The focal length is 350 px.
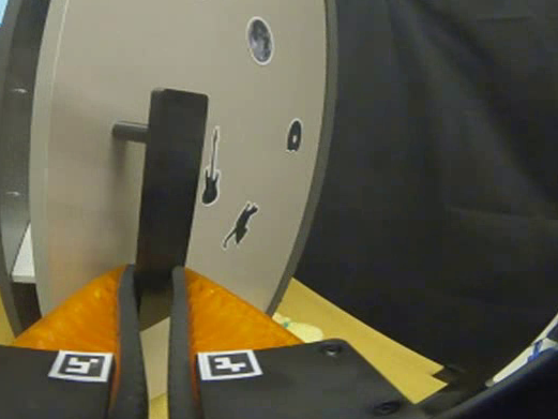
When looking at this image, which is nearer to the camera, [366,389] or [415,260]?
[366,389]

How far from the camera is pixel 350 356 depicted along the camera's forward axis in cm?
8.7

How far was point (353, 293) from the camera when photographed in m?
1.426

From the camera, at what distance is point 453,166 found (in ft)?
3.841

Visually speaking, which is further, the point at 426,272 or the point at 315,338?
the point at 426,272

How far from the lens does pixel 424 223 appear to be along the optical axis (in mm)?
1270

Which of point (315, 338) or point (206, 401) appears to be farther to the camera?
point (315, 338)

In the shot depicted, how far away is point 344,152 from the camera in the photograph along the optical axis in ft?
3.843

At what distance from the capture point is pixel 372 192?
4.207 feet

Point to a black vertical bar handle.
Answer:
(172,176)

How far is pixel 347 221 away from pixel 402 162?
33.0 cm

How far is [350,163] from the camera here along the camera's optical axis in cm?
119.8

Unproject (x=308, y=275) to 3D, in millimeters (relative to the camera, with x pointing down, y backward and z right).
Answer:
(276, -1272, 120)

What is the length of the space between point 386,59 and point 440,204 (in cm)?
62.8

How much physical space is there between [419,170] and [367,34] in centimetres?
58.3

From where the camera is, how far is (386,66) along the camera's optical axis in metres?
1.181

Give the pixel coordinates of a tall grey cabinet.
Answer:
(10, 121)

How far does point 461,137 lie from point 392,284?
0.676m

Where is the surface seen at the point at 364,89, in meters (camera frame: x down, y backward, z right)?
(-0.453, -1.148, 0.325)
